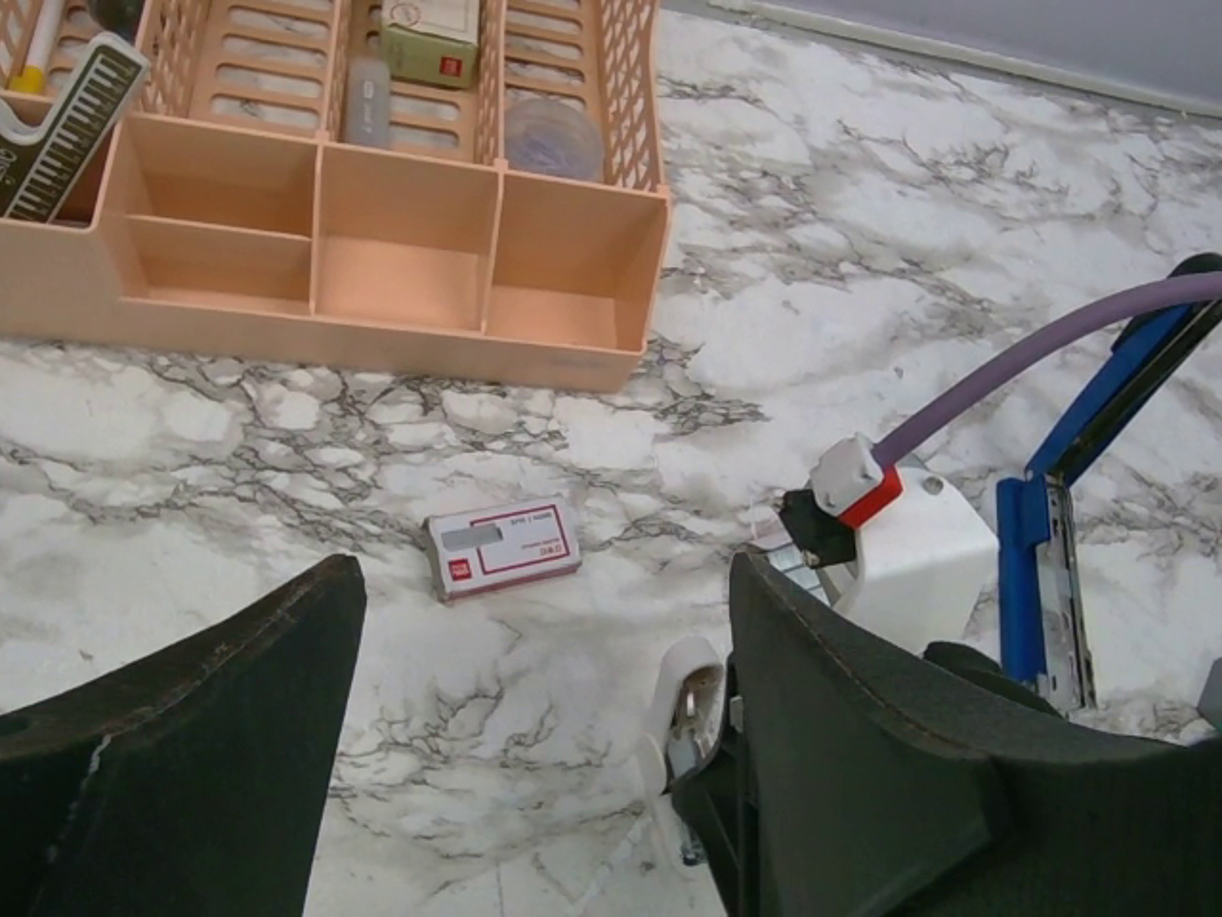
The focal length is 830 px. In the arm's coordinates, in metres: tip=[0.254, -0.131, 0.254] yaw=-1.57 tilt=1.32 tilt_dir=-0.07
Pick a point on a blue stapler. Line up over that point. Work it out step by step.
Blue stapler: pixel (1039, 593)
Where the gripper would land: (421, 741)
Error right in the picture ≈ 0.330 m
Error up in the picture ≈ 0.082 m
Picture right, in the arm's axes = (cos(yaw), sin(yaw)) = (cos(-1.57), sin(-1.57)) = (0.001, -1.000)
Picture up, in the arm's axes = (-sin(yaw), cos(yaw)) = (1.000, 0.001)
Move = error right · picture right + error up · picture up = 0.330 · (0.001, -1.000) + 0.082 · (1.000, 0.001) = (0.082, -0.330) m
New position = tip + move = (0.254, -0.131) + (0.082, -0.330) = (0.336, -0.461) m
Distance to move = √(0.082² + (-0.330)²) = 0.340 m
Lined up before moving (within 0.02 m)? 0.340 ≥ 0.02, so no
